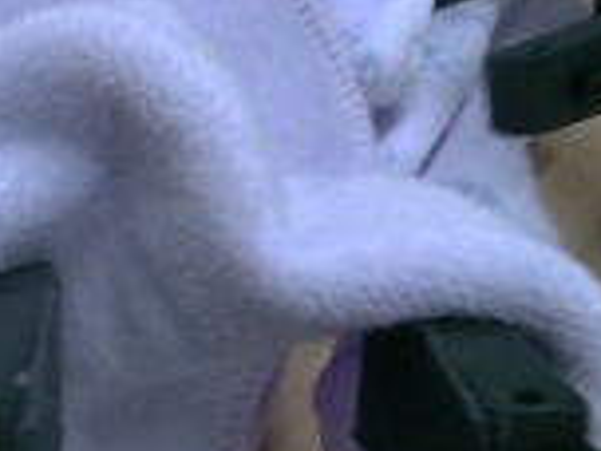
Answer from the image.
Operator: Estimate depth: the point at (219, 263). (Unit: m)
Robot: 0.095
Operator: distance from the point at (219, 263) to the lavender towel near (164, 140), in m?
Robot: 0.015
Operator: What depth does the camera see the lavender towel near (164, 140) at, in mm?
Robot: 93
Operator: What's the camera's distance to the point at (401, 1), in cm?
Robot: 21.7
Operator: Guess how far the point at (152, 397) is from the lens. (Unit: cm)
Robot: 12.1
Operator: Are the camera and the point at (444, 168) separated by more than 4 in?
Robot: yes
